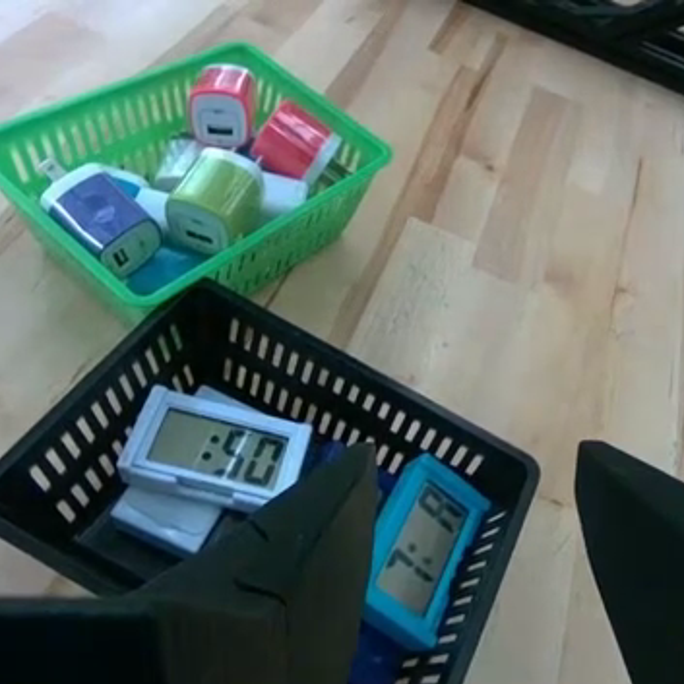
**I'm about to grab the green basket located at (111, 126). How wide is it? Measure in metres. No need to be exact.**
0.16 metres

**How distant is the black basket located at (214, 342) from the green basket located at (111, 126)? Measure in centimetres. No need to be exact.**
13 centimetres

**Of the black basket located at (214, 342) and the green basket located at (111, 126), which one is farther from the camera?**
the green basket

